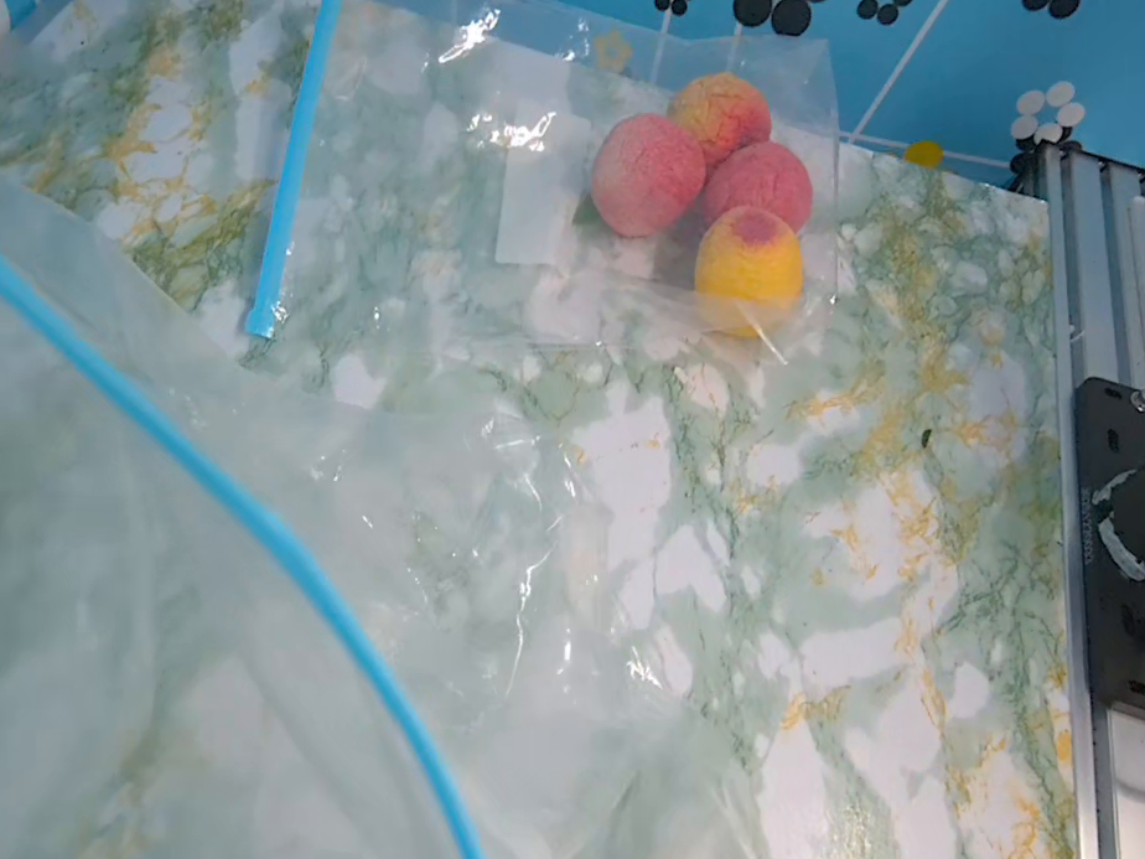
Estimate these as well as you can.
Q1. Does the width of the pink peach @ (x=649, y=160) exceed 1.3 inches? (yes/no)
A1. yes

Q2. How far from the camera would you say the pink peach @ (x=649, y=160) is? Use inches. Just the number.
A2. 19.7

